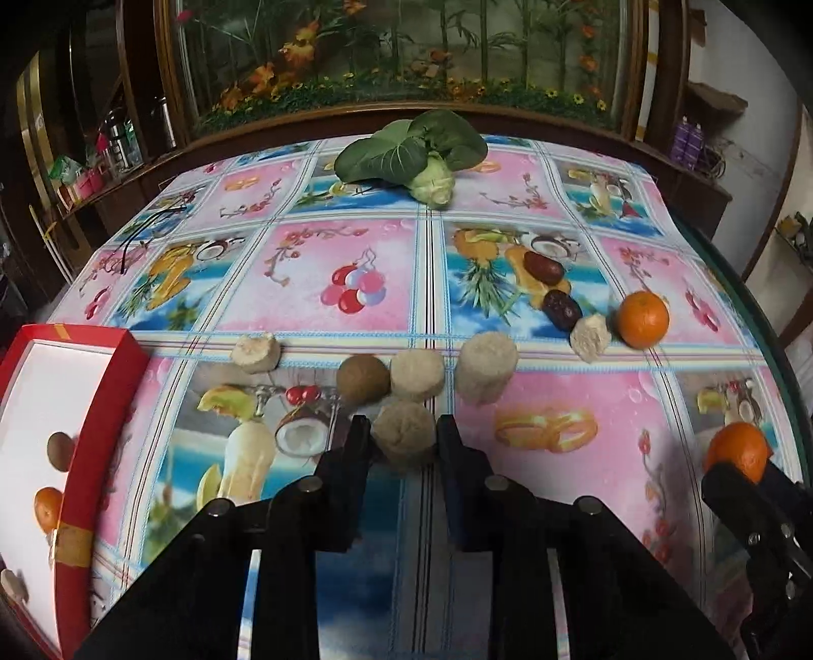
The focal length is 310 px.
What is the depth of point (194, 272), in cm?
21.4
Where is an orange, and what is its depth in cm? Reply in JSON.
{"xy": [642, 322], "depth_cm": 13.8}
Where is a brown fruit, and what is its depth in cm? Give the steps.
Location: (362, 376)
Edges: (336, 385), (388, 372)
Apparent size = √((388 − 336)² + (385 − 372)²) = 54 px
Real size ≈ 2.2 cm
Distance from the camera = focal length × real size ÷ apparent size = 310 × 2.2 ÷ 54 = 12.6 cm
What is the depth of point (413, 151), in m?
0.23
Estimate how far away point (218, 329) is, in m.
0.17
